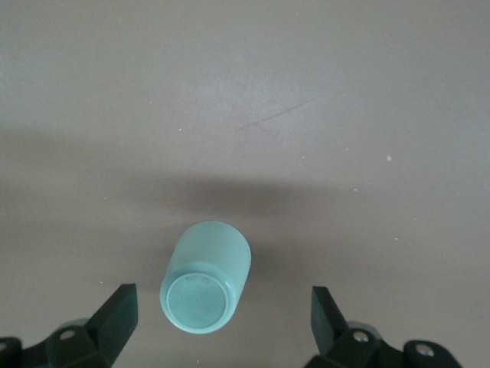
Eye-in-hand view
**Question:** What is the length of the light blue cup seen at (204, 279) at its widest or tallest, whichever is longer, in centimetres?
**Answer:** My estimate is 9.9 cm.

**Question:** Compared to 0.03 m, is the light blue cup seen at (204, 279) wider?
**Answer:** yes

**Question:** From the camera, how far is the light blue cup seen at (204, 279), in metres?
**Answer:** Around 0.208 m.

